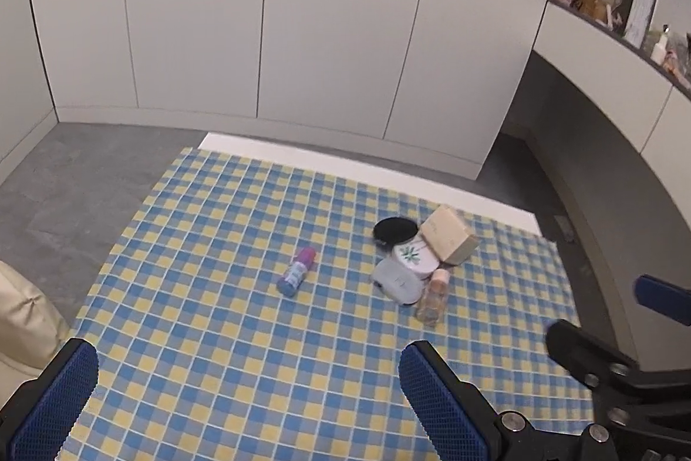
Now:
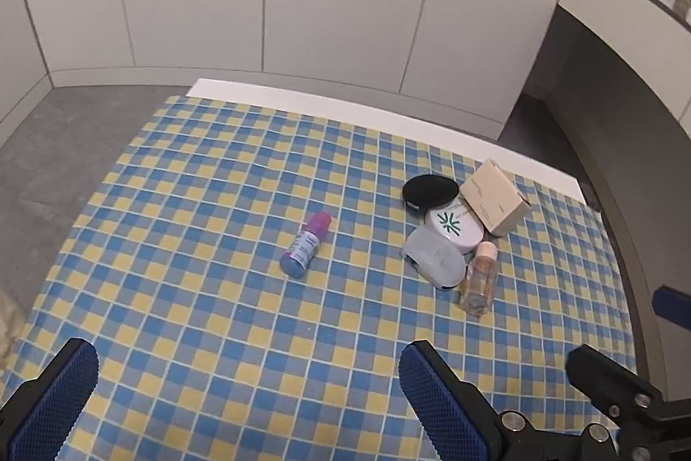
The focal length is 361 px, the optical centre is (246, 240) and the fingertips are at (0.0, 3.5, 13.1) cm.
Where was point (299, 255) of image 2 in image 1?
[291, 279]
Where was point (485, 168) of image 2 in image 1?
[439, 211]
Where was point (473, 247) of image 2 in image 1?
[429, 273]
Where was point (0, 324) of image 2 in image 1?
[51, 327]
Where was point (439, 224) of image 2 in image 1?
[401, 256]
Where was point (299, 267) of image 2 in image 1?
[292, 288]
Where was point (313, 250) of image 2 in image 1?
[302, 275]
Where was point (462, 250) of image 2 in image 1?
[420, 276]
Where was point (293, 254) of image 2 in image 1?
[287, 278]
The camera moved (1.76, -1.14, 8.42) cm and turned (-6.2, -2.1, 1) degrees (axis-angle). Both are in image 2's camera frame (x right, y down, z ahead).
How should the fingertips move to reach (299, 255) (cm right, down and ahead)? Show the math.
Match in image 1: (291, 279)
Lens distortion: small
Corrected for the turn = (291, 279) rotated by (6.2, 2.1, -1) degrees = (305, 239)
Parallax in y = 239 − 255 = -16 px
Pixels from centre = 239 − 240 = -1 px
Depth = (focal length × move down − pixels from centre × move ahead) / parallax = (361 × (-1.14) − (-1) × 8.42) / (-16) = (-411.54 − (-8.42)) / (-16) = -403.12 / (-16) = 25.2 cm
Right of the camera = (x − centre x) × depth / focal length = (299 − 246) × 25.2 / 361 = 3.7 cm
Down from the camera = (y − centre y) × depth / focal length = (255 − 240) × 25.2 / 361 = 1.0 cm
From the fingertips = (right, down, depth) − fingertips = (3.7, 1.0, 25.2) − (0.0, 3.5, 13.1) = (3.7, -2.5, 12.1) cm
Would the fingertips close on that exact spot? no
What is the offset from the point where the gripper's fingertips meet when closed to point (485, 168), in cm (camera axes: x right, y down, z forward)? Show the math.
Match in image 1: (439, 211)
Lens distortion: too large to triangulate
Depth by eye ≈ 26.1 cm
Right of the camera ≈ 20.9 cm
Down from the camera ≈ -6.3 cm
From the fingertips = (right, down, depth) − fingertips = (20.9, -6.3, 26.1) − (0.0, 3.5, 13.1) = (20.9, -9.8, 13.0) cm
Would the fingertips close on that exact spot? no
